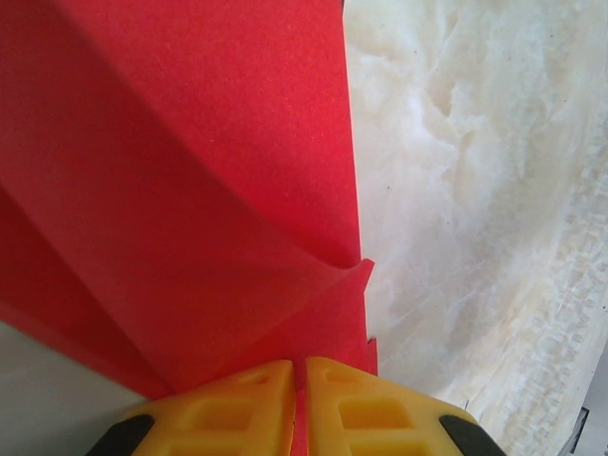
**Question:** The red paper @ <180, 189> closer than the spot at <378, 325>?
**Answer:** yes

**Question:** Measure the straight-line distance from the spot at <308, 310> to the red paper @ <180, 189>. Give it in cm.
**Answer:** Roughly 4.2 cm.

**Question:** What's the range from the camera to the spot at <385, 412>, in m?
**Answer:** I'd estimate 0.068 m.

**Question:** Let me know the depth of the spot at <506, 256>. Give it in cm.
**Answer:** 17.2 cm from the camera.

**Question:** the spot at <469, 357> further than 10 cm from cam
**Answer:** yes

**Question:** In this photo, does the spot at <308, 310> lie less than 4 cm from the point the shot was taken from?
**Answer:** no

